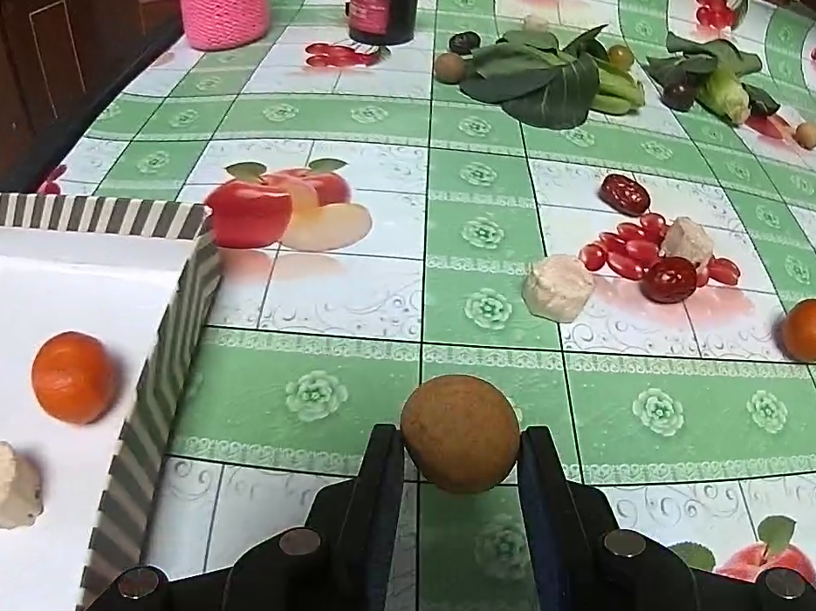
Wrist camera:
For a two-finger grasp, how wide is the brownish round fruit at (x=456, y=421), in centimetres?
around 2.5cm
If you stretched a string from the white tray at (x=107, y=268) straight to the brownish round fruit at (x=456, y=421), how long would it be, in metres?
around 0.186m
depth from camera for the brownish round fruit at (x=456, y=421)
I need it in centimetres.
around 11.3cm
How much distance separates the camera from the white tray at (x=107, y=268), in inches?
around 8.0in
